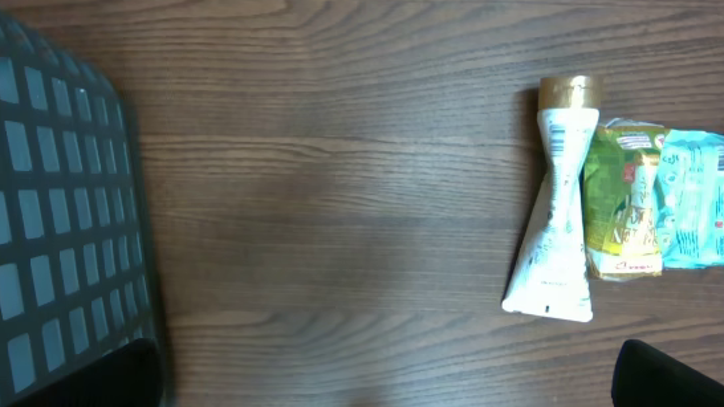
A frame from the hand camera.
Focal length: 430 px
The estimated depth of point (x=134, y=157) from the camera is 40.5cm.
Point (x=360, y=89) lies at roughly 39.4cm from the camera.
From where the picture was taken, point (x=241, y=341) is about 41.1cm away.
